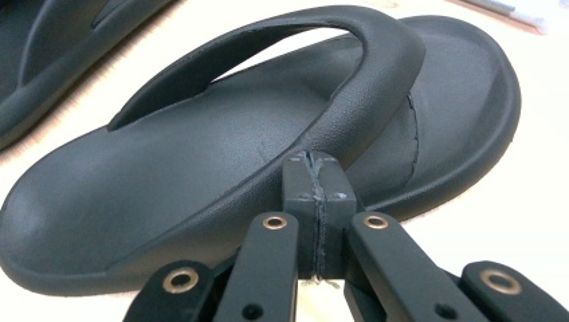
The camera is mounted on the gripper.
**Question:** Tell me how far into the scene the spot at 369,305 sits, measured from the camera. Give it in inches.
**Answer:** 2.6 inches.

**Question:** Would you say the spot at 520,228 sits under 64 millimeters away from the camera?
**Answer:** No.

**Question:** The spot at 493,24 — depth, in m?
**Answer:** 0.192 meters.

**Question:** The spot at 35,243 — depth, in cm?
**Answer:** 13.9 centimeters.

